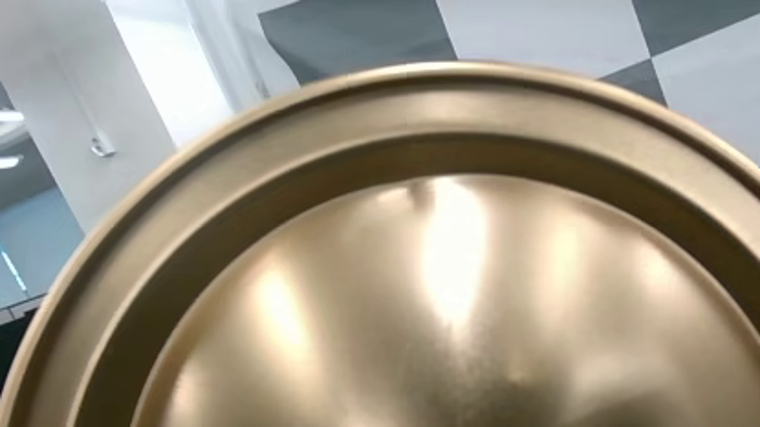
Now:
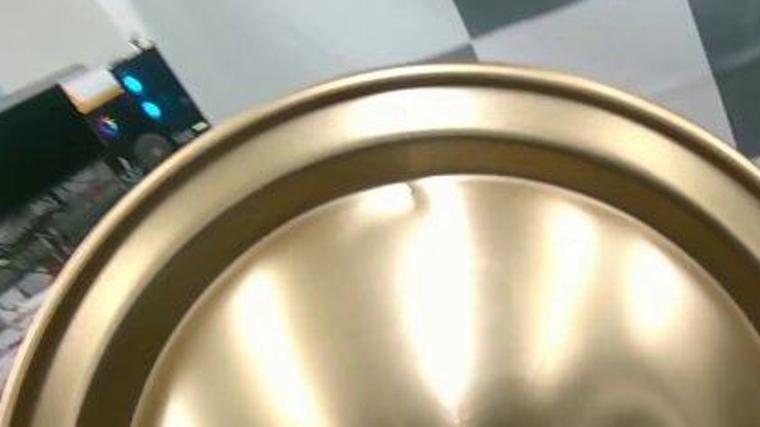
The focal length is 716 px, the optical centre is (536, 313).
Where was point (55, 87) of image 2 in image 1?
hidden
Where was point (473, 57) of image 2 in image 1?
hidden
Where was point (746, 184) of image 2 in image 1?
moved
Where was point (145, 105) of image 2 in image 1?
hidden
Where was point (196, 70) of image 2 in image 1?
hidden
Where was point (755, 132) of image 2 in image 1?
out of view
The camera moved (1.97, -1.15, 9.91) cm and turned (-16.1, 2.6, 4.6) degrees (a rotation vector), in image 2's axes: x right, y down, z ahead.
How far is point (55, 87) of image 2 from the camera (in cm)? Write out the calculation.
Same point in image 1: hidden, so can't triangulate
Estimated depth ~ 343.0 cm
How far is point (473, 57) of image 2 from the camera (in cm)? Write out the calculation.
Same point in image 1: hidden, so can't triangulate
Estimated depth ~ 52.7 cm
